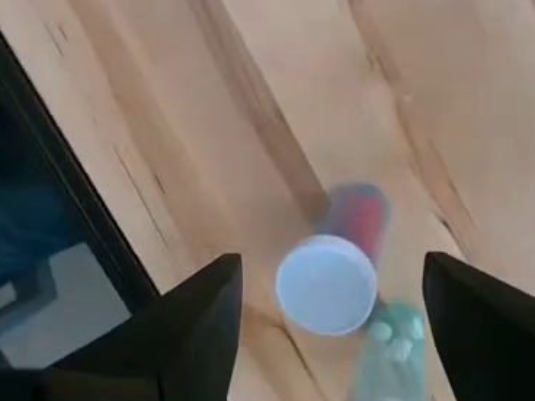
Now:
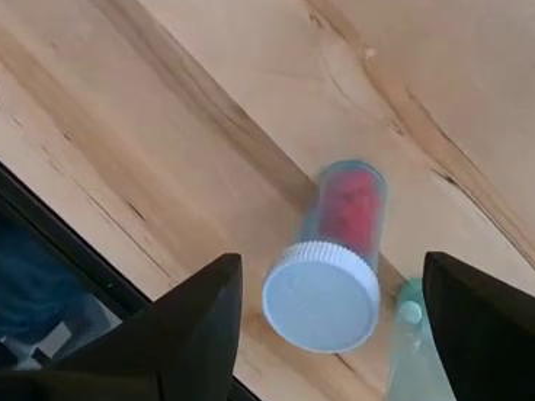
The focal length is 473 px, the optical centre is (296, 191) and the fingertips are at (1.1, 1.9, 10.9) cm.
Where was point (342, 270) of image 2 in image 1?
[352, 262]
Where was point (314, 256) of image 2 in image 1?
[329, 246]
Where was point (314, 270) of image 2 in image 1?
[328, 259]
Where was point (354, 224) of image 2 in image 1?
[360, 235]
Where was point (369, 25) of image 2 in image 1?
[413, 75]
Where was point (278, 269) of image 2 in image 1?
[294, 253]
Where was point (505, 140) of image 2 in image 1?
[501, 202]
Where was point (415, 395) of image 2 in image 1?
[374, 390]
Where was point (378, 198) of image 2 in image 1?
[382, 221]
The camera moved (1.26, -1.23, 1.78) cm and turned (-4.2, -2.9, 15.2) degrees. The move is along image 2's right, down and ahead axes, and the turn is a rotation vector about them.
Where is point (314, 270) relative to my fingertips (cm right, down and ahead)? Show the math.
Same point in image 1: (328, 259)
Lens distortion: small
With the camera's turn undone = (328, 259) rotated by (4.2, 2.9, -15.2) degrees = (364, 211)
Shift in y = 211 - 270 = -59 px
Pixels from centre = 211 - 191 = 20 px
Depth = (focal length * move down - pixels from centre * move ahead) / shift = (473 * (-1.23) - 20 * 1.78) / (-59) = (-581.79 - 35.6) / (-59) = -617.39 / (-59) = 10.5 cm
Right of the camera = (x - centre x) * depth / focal length = (314 - 296) * 10.5 / 473 = 0.4 cm
Down from the camera = (y - centre y) * depth / focal length = (270 - 191) * 10.5 / 473 = 1.8 cm
From the fingertips = (right, down, depth) - fingertips = (0.4, 1.8, 10.5) - (1.1, 1.9, 10.9) = (-0.7, -0.1, -0.4) cm
Is that point where the fingertips would close? yes
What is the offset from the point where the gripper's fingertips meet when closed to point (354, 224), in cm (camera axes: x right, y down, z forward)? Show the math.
Same point in image 1: (360, 235)
Lens distortion: small
With the camera's turn undone = (360, 235) rotated by (4.2, 2.9, -15.2) degrees = (389, 179)
Shift in y = 179 - 224 = -45 px
Pixels from centre = 179 - 191 = -12 px
Depth = (focal length * move down - pixels from centre * move ahead) / shift = (473 * (-1.23) - (-12) * 1.78) / (-45) = (-581.79 - (-21.36)) / (-45) = -560.43 / (-45) = 12.5 cm
Right of the camera = (x - centre x) * depth / focal length = (354 - 296) * 12.5 / 473 = 1.5 cm
Down from the camera = (y - centre y) * depth / focal length = (224 - 191) * 12.5 / 473 = 0.9 cm
From the fingertips = (right, down, depth) - fingertips = (1.5, 0.9, 12.5) - (1.1, 1.9, 10.9) = (0.4, -1.0, 1.6) cm
Is that point where the fingertips would close? no
